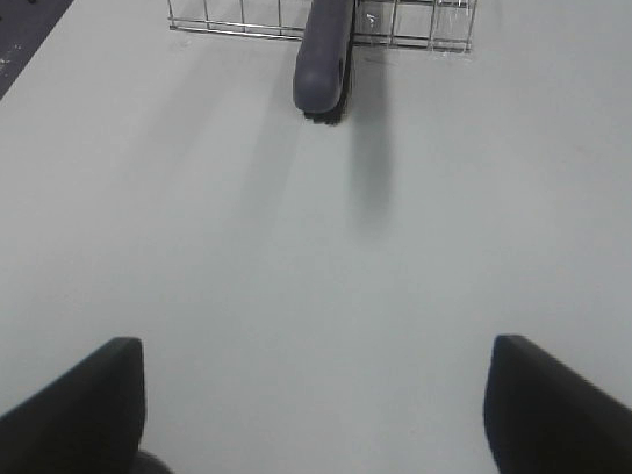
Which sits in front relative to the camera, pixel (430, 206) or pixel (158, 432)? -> pixel (158, 432)
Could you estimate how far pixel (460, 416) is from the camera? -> roughly 34.8 cm
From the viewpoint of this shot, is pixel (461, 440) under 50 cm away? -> yes
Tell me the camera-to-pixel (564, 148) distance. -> roughly 48.0 cm
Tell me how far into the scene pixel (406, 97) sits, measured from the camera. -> roughly 52.1 cm
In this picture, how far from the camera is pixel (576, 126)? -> roughly 49.4 cm
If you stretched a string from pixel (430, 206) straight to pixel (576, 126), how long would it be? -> roughly 15.9 cm
